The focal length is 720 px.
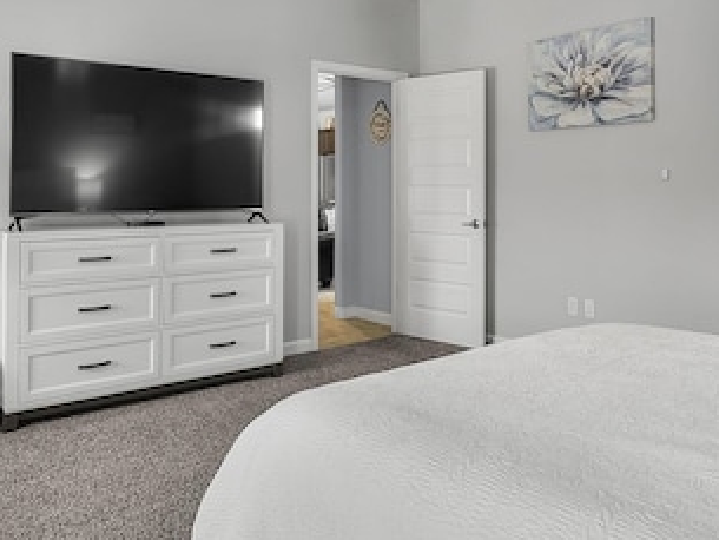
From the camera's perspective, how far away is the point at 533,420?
1.43 m

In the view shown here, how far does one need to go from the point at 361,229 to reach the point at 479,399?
4.76 meters

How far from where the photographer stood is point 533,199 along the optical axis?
473 cm

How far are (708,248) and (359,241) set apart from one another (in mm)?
3117

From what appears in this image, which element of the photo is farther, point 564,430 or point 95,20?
point 95,20

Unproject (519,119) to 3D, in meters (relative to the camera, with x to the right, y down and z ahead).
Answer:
(1.10, -1.03, 4.75)

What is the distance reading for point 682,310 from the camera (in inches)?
157

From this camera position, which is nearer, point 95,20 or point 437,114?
point 95,20

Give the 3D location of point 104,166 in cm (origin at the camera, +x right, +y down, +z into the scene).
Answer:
(-137, -57, 390)

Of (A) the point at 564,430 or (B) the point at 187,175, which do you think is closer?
(A) the point at 564,430

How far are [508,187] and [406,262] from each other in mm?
1011

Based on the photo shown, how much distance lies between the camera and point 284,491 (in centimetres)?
140

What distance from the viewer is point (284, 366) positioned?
15.3ft

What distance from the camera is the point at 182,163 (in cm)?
419

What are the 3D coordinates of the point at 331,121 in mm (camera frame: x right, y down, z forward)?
(-368, -2004, 9428)

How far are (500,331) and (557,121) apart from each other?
59.4 inches

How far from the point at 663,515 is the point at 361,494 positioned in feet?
1.55

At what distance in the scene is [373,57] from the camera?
5.15 metres

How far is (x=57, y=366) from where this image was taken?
11.9ft

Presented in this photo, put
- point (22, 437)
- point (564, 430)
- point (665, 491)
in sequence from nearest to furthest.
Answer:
point (665, 491) < point (564, 430) < point (22, 437)

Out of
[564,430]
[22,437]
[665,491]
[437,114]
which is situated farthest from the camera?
[437,114]

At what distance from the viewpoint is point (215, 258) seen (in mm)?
4098

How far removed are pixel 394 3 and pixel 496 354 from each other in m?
3.97
